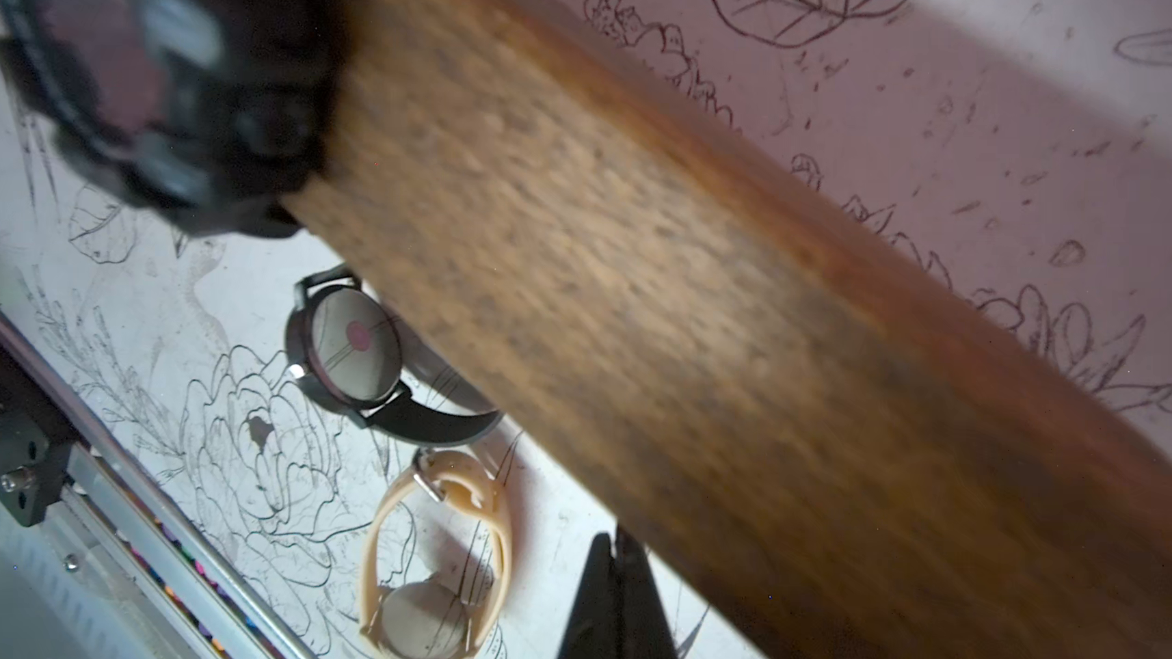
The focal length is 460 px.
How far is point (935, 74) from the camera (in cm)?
11.2
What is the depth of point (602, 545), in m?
0.090
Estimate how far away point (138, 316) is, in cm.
21.8
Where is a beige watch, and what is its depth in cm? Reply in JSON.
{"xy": [422, 628], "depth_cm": 16.1}
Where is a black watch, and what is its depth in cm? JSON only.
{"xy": [340, 335], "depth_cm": 14.6}
